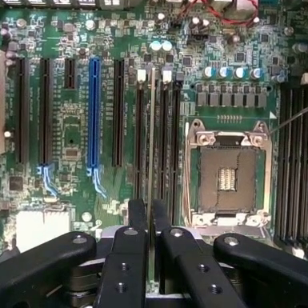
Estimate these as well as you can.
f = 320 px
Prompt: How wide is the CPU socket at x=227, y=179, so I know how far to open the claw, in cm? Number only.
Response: 7.6

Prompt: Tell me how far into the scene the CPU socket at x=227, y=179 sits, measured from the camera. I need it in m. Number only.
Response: 0.270

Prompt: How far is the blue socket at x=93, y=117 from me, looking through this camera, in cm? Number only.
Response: 25.7

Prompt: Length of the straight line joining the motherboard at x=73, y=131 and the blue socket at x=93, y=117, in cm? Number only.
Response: 2.4

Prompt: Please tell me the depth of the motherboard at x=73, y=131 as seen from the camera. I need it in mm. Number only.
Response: 267

